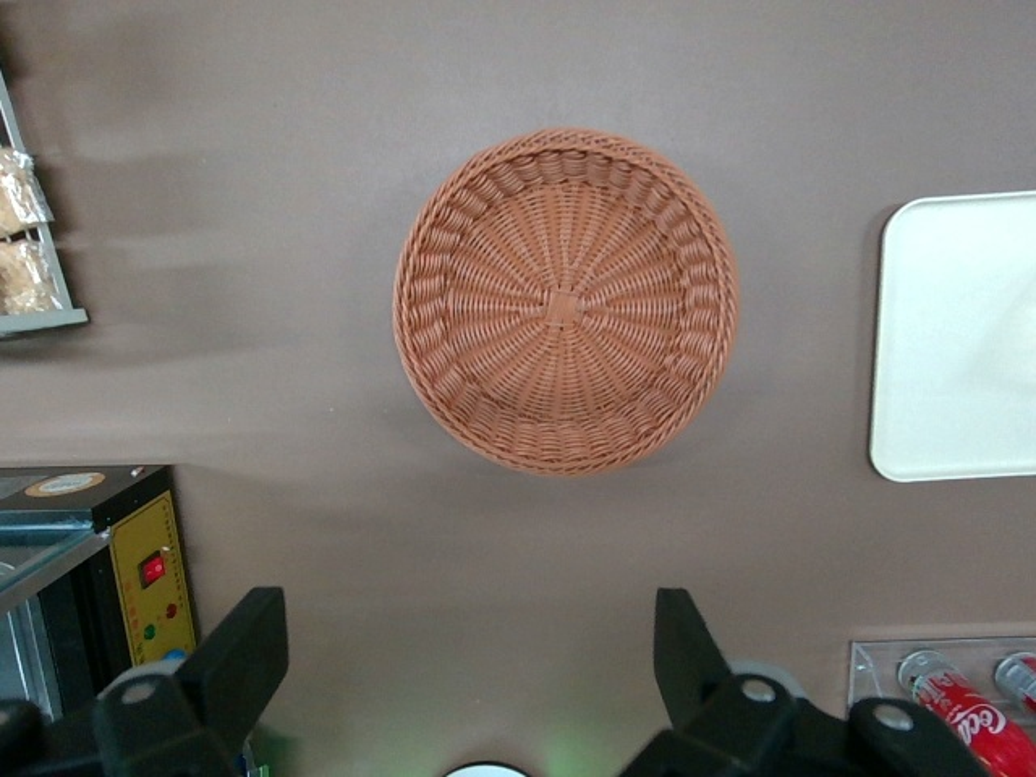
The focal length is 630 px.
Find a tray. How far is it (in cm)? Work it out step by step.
Pixel: (957, 339)
Opposite edges: (952, 196), (952, 478)
Span in the image = 478 - 196 = 282 px
Actual span ≈ 26.6 cm
Distance from the camera = focal length * actual span / span in the image = 630 * 26.6 / 282 = 59.4 cm
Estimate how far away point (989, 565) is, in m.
0.631
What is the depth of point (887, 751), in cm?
8.9
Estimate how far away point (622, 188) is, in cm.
54.0
